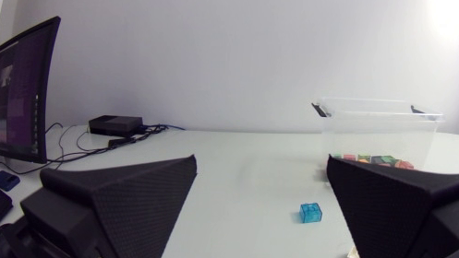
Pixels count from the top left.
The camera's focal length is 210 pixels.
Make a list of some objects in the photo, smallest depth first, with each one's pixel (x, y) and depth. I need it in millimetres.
blue translucent block: [309, 213], 311 mm
clear plastic bin: [405, 131], 346 mm
black power adapter box: [126, 126], 671 mm
black cable: [149, 131], 740 mm

